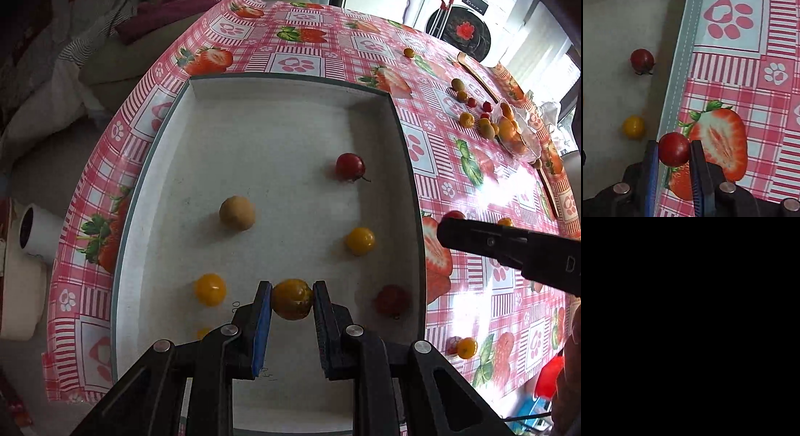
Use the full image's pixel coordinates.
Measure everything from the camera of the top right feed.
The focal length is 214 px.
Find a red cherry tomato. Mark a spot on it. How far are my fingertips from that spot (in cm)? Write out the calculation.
Where the fingertips would meet: pixel (674, 152), depth: about 12.9 cm
Red cherry tomato: pixel (673, 148), depth: about 11.6 cm
Ahead = object depth - fingertip depth = 11.6 - 12.9 = -1.3 cm
Right of the fingertips: about 0.0 cm
Down from the fingertips: about -0.6 cm
Total distance = sqrt(ahead^2 + right^2 + down^2) = sqrt((-1.3)^2 + 0.0^2 + (-0.6)^2) = 1.4 cm
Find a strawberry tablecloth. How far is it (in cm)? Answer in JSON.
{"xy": [782, 38], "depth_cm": 15.7}
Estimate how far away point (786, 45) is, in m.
0.15
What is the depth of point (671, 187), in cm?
17.4
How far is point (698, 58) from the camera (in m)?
0.19
